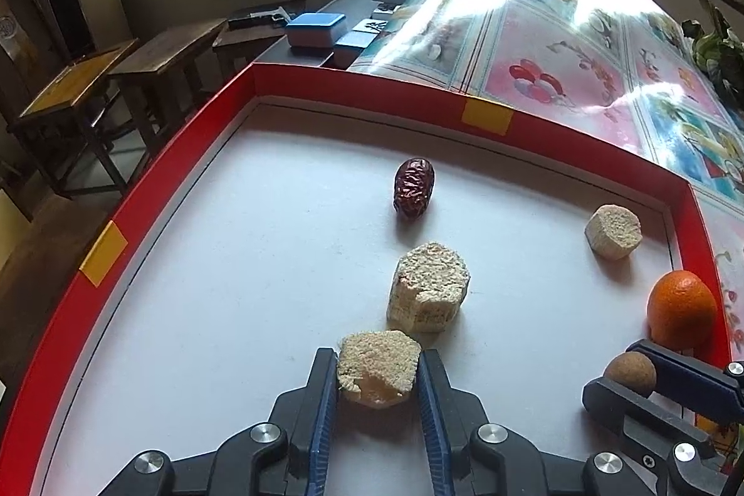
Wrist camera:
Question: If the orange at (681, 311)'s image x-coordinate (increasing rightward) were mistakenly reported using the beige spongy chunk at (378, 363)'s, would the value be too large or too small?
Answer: too small

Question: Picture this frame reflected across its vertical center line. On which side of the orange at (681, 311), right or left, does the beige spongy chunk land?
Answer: right

